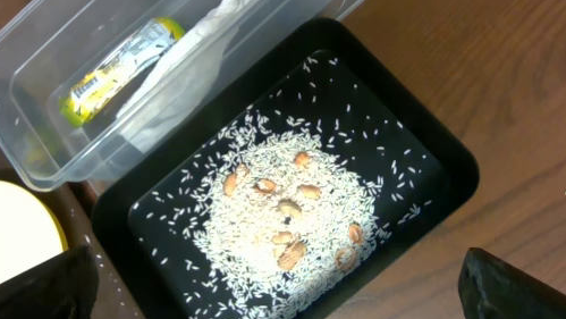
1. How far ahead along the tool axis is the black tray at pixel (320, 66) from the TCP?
about 26.4 centimeters
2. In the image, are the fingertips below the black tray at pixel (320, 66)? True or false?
true
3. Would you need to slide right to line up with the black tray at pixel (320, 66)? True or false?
true
